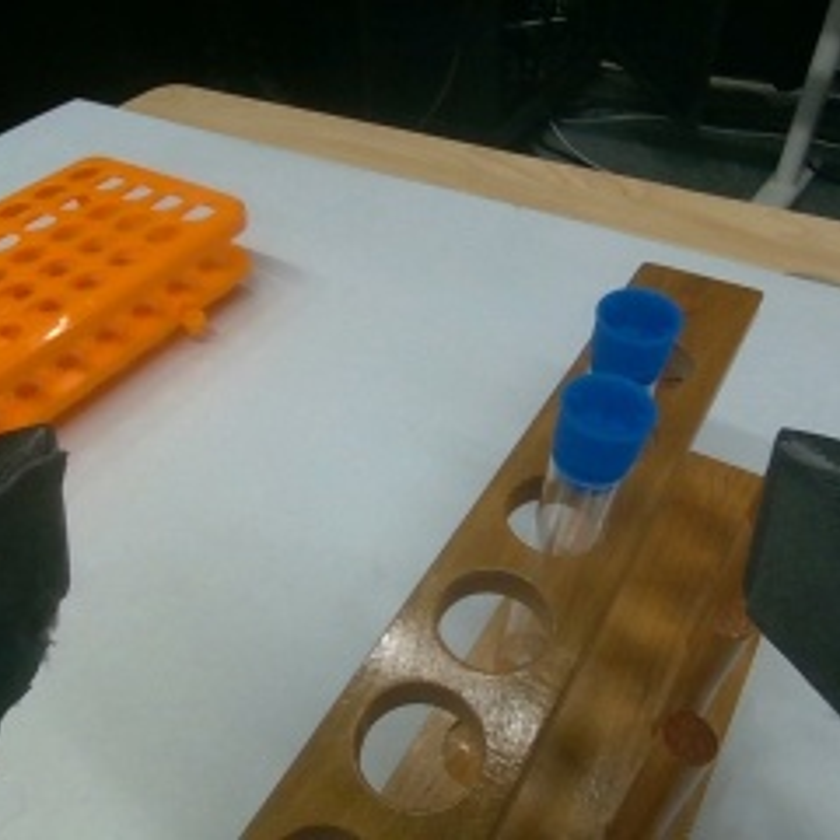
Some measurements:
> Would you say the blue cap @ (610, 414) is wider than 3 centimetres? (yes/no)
No
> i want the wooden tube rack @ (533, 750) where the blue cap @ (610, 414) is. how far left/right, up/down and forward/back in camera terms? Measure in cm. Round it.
1 centimetre right, 6 centimetres up, 0 centimetres forward
